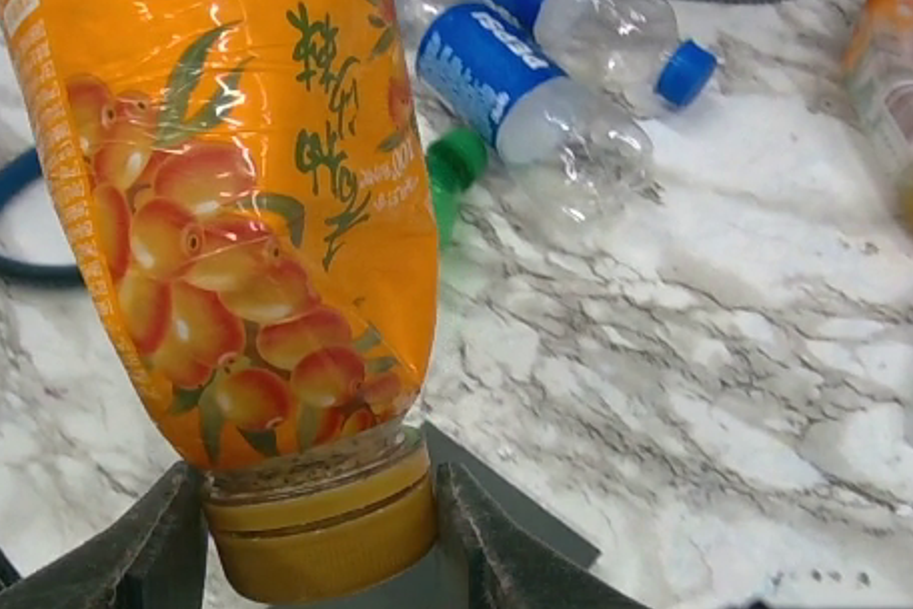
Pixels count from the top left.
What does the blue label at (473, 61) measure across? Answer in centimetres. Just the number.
4.8

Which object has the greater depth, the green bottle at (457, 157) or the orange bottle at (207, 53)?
green bottle

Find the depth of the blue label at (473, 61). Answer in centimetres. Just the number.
40.7

